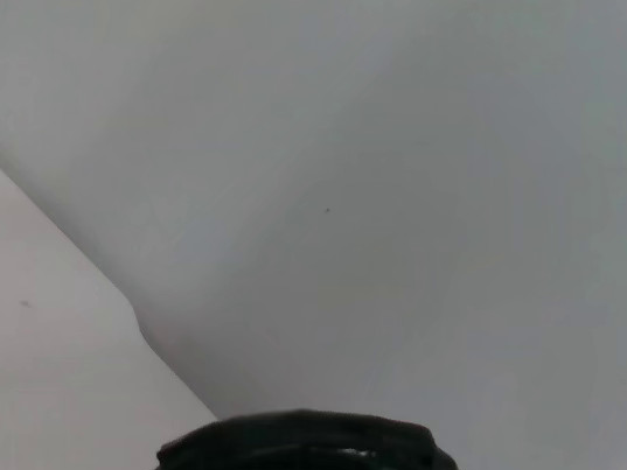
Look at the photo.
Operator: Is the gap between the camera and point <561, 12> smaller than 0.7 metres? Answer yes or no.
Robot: yes
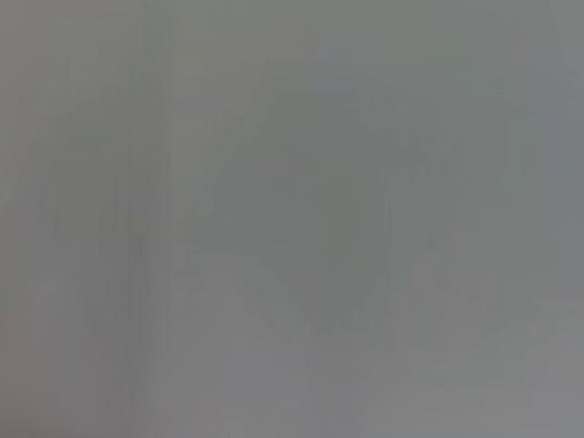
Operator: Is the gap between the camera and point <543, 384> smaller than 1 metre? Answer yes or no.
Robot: yes
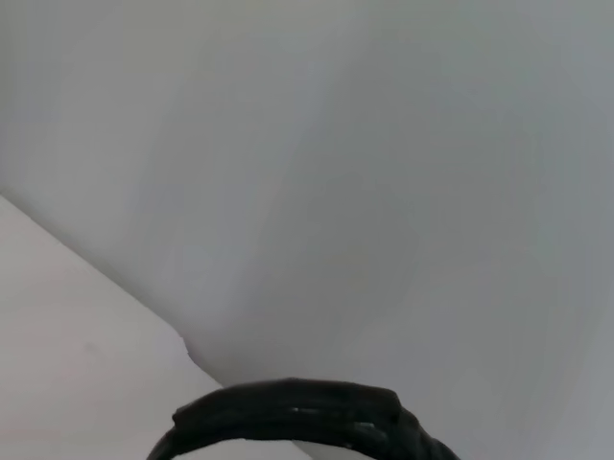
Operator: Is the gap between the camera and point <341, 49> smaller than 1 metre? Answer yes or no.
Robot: yes
